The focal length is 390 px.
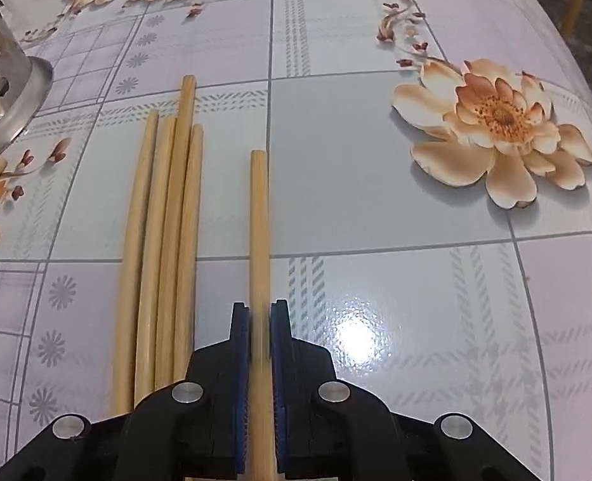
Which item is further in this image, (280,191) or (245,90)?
(245,90)

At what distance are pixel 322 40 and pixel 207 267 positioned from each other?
0.478 ft

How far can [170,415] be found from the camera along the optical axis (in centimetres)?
7.0

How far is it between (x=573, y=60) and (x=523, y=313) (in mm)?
234

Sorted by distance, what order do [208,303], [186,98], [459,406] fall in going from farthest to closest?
[186,98], [208,303], [459,406]

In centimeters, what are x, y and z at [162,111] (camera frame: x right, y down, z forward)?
(-6.8, -6.6, 18.5)

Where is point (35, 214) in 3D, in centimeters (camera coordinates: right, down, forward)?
(-12.8, -1.2, 16.0)

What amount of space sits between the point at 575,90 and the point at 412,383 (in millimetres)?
210

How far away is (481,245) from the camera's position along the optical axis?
0.14 metres

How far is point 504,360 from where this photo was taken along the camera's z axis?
117mm

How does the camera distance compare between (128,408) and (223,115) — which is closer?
(128,408)

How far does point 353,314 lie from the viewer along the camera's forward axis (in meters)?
0.13

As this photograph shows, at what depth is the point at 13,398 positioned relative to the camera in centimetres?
11.8

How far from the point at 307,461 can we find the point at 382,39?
21.2 cm

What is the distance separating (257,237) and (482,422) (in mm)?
103

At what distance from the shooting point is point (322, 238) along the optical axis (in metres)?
0.14

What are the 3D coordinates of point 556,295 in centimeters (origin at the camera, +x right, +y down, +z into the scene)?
(10.1, 2.2, 12.5)

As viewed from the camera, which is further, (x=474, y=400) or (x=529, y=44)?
(x=529, y=44)

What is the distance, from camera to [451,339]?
123 mm

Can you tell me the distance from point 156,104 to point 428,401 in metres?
0.18

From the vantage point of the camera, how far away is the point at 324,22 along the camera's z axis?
0.694 ft

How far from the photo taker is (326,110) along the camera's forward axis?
0.574 feet

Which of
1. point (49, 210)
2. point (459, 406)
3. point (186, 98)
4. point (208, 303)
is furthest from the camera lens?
point (186, 98)
